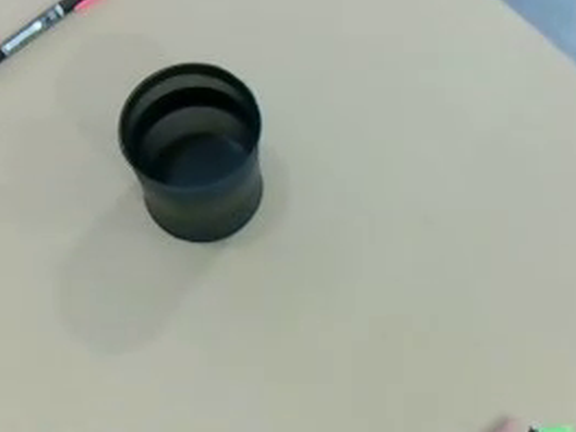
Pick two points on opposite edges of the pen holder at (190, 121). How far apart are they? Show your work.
Real size ≈ 11.5 cm
Edge pixels: (188, 64), (194, 240)
Apparent size = √((194 - 188)² + (240 - 64)²) = 176 px
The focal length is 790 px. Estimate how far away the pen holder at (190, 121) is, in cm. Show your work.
Depth = focal length · real size / apparent size = 790 · 11.5 / 176 = 51.6 cm
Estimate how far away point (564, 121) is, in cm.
56.8
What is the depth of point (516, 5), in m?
1.725
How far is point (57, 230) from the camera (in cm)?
52.9
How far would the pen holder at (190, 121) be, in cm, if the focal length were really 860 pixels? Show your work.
Depth = focal length · real size / apparent size = 860 · 11.5 / 176 = 56.2 cm
